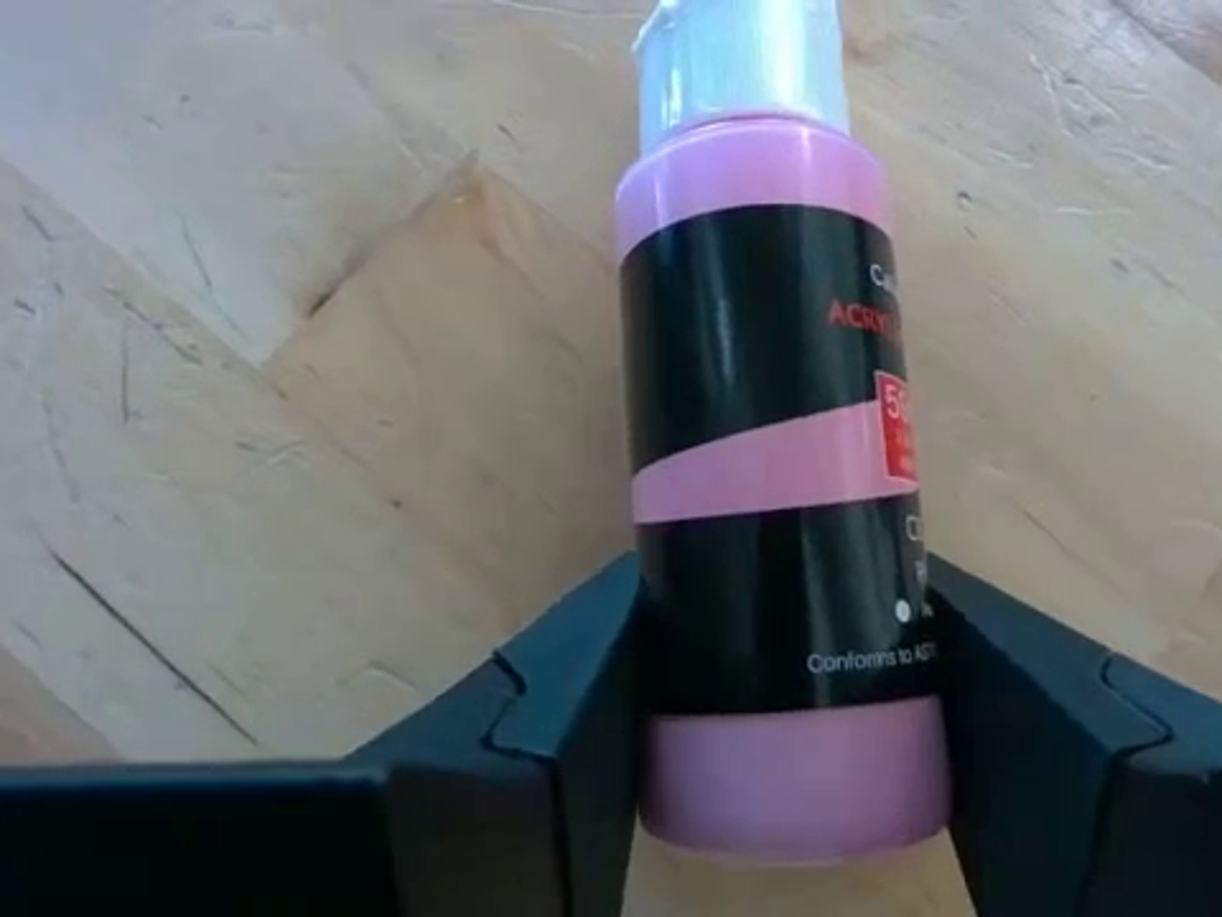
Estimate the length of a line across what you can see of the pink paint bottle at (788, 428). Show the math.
True size ≈ 2.9 cm
Opposite edges: (631, 435), (906, 423)
Apparent size = √((906 − 631)² + (435 − 423)²) = 275 px
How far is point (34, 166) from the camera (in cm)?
11.5
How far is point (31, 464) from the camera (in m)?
0.107
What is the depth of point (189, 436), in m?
0.109
